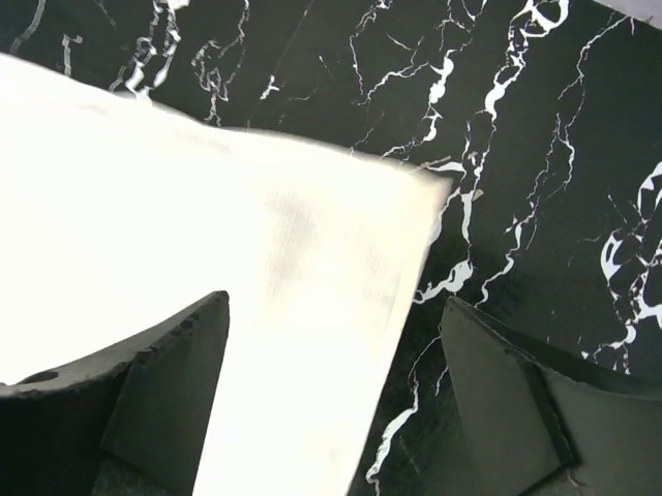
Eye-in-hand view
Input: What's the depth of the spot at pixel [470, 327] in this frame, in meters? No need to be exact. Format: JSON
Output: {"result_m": 0.12}
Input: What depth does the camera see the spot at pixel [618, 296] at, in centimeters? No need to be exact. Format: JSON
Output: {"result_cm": 23}
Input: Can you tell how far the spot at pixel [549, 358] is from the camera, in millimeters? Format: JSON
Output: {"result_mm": 87}
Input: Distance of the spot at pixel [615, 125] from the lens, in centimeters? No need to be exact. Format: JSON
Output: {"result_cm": 24}
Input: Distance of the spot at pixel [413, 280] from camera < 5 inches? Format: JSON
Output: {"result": false}
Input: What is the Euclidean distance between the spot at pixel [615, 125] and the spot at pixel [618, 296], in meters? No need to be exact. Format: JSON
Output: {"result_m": 0.10}
